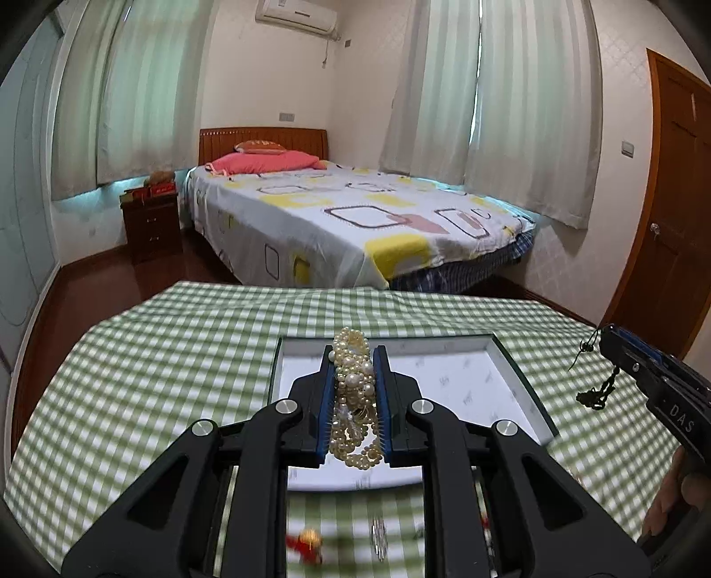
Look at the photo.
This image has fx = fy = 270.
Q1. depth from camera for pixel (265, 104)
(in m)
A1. 2.05

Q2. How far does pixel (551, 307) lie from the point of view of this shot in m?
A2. 1.48

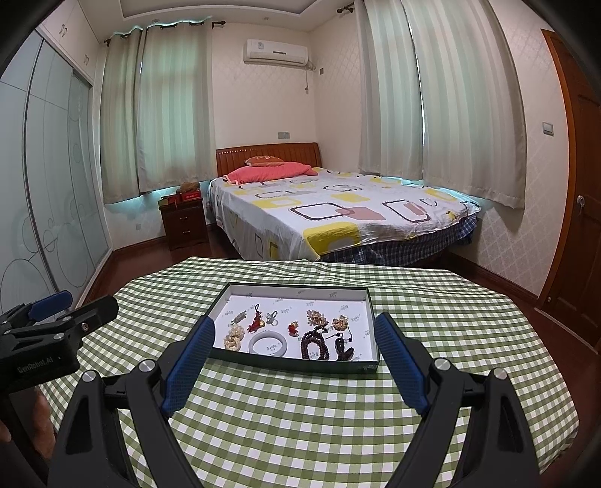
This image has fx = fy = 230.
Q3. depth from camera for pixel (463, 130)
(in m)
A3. 1.09

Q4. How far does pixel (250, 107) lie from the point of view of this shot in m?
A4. 2.30

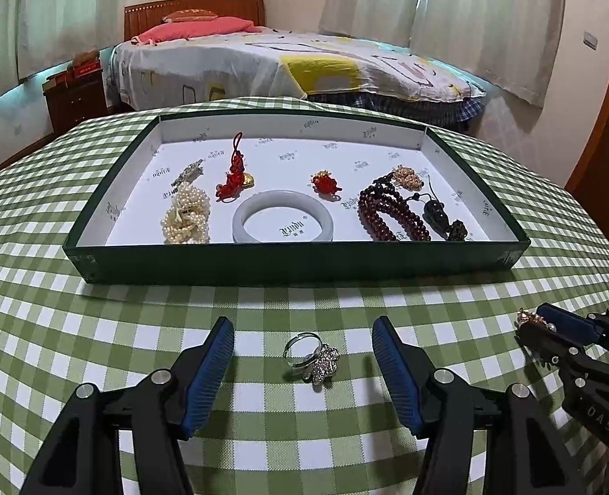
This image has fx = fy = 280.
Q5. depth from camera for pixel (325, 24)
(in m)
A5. 1.62

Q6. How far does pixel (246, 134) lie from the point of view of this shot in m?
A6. 0.29

